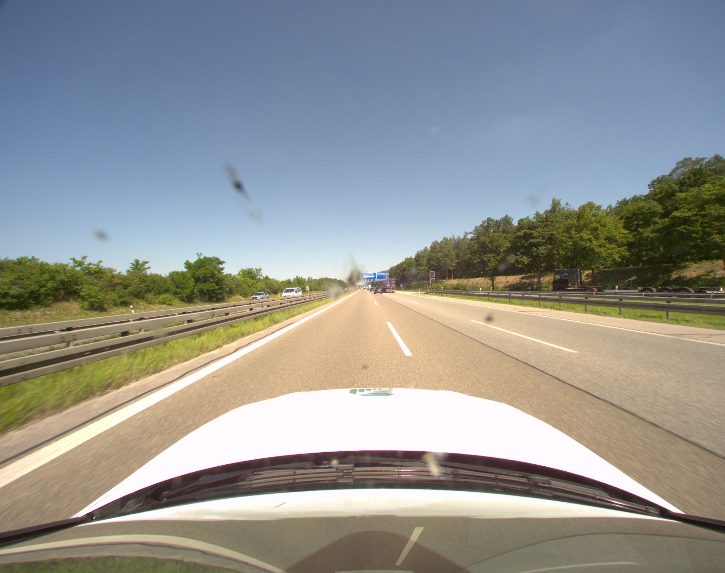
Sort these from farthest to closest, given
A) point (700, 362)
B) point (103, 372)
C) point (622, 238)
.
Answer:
point (622, 238) > point (700, 362) > point (103, 372)

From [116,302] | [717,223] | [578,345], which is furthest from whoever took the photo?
[116,302]

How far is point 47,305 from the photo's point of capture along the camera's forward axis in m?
28.0

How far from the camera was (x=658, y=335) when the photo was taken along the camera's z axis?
7.62 m

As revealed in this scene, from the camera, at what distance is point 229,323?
9.00 metres

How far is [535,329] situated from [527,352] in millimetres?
3869

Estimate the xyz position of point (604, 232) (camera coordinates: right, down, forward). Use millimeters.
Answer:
(33977, -7524, 37337)

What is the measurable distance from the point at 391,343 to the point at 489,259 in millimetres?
58275

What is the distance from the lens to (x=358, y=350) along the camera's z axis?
6617 millimetres

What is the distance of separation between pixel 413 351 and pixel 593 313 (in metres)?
12.6

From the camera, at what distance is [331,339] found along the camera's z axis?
792 cm

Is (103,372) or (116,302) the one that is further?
(116,302)

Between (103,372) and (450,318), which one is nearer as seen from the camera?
(103,372)

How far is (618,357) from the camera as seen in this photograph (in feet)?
17.8

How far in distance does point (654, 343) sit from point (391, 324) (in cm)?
738

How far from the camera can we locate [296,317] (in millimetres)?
14248

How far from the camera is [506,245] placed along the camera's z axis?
57291mm

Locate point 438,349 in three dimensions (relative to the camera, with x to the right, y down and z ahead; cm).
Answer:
(181, 148, 645)

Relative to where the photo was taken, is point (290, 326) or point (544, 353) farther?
point (290, 326)

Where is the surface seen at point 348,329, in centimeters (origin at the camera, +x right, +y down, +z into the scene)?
(-48, 154, 983)

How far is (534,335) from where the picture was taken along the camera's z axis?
794 cm

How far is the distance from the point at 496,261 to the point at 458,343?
2162 inches

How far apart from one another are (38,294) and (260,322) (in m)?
32.5
